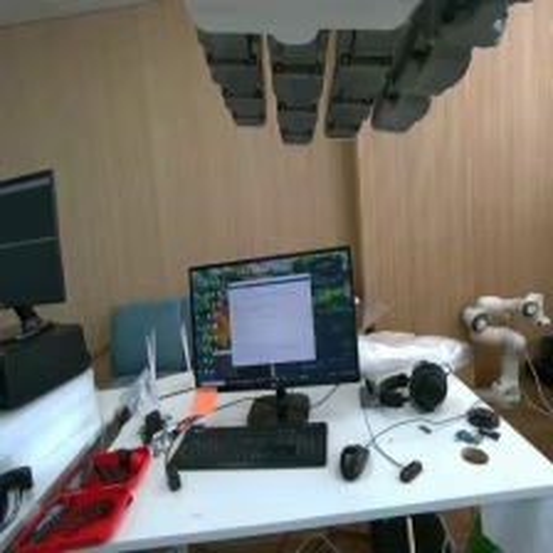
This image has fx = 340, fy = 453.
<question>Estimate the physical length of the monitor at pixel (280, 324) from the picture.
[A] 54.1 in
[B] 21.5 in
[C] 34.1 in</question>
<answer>B</answer>
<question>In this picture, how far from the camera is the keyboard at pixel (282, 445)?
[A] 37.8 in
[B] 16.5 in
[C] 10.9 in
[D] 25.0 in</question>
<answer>A</answer>
